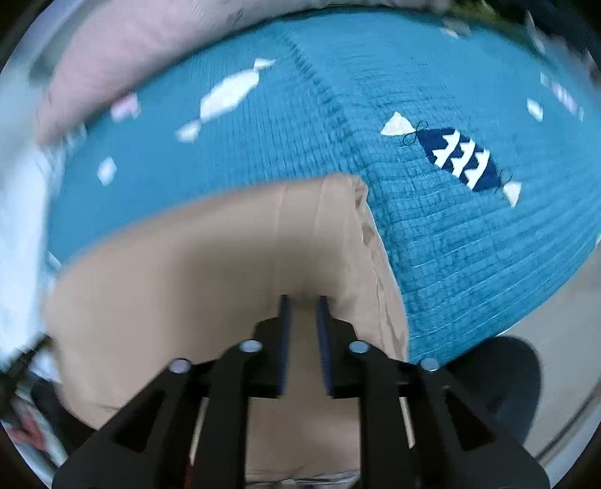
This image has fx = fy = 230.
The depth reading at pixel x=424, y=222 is 18.3cm.
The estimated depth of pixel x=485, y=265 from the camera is 16.8cm.
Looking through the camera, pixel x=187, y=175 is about 22.9cm away.
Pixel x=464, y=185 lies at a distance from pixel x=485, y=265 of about 8.2cm.
